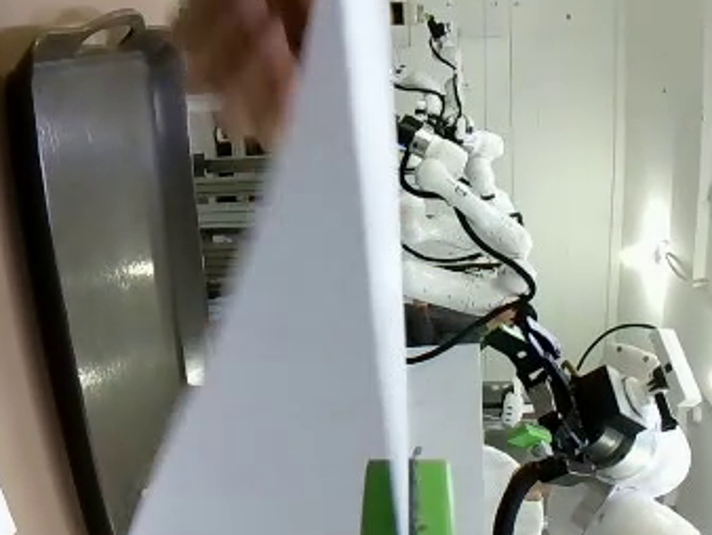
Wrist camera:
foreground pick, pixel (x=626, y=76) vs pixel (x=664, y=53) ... pixel (x=664, y=53)
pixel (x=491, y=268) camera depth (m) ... 2.28
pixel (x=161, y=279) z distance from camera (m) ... 0.68
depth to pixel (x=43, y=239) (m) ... 0.43
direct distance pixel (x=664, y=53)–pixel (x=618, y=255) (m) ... 1.52
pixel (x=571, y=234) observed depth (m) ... 5.03
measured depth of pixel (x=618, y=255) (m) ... 5.05
